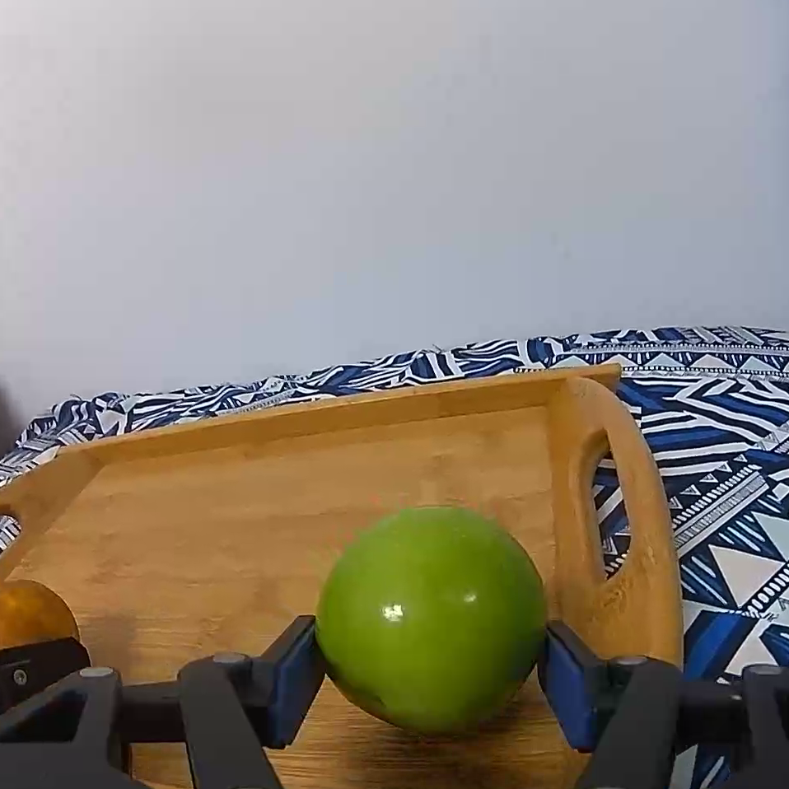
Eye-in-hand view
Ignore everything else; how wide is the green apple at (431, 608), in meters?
0.046 meters

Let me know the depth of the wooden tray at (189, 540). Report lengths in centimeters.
28.3 centimeters

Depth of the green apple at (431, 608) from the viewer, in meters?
0.115 meters

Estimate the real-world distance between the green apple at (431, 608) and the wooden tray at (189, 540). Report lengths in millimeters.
205 millimeters

